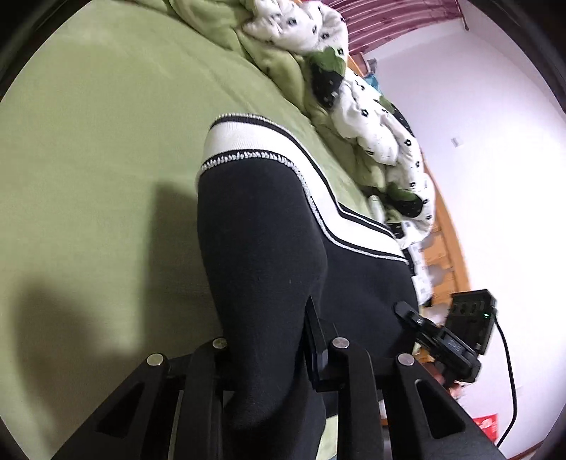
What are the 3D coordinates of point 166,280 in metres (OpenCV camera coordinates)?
(-0.088, 0.026, 0.151)

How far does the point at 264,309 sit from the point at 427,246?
1.442 metres

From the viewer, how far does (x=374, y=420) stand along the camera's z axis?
0.039 metres

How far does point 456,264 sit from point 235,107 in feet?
4.613

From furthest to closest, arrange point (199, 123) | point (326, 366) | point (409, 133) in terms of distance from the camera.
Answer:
point (409, 133) > point (199, 123) > point (326, 366)

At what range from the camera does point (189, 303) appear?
0.160 meters

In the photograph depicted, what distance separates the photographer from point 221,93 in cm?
28.9

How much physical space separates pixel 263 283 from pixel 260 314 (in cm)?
1.3

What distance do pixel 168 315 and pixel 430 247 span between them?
145.6 centimetres

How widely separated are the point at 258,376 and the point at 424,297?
1185 mm

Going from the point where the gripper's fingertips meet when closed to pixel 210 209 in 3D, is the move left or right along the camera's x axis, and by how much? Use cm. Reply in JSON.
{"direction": "left", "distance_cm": 3.3}

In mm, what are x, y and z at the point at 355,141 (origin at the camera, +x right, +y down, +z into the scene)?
(248, -341, 622)

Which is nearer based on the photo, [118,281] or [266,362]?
[266,362]

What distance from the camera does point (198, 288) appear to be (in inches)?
6.77

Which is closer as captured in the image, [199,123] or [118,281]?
[118,281]

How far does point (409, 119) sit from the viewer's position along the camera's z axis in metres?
1.392

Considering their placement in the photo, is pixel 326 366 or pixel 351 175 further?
pixel 351 175

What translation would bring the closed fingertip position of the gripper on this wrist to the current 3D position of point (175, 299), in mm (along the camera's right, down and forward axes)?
(-80, 6, 22)

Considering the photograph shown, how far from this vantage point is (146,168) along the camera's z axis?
0.534 feet

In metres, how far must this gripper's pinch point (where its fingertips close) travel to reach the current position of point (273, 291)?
0.039

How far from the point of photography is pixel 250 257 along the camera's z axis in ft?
0.313

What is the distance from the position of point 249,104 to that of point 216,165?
32.4 cm

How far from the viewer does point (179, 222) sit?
0.579 ft

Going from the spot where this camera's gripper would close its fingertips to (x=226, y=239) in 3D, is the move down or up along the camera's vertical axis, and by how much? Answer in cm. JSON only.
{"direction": "up", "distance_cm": 3.8}

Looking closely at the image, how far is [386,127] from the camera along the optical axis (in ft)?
1.857

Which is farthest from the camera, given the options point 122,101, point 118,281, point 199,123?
point 199,123

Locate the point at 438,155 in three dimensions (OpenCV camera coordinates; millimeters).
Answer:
(1209, -689, 1218)
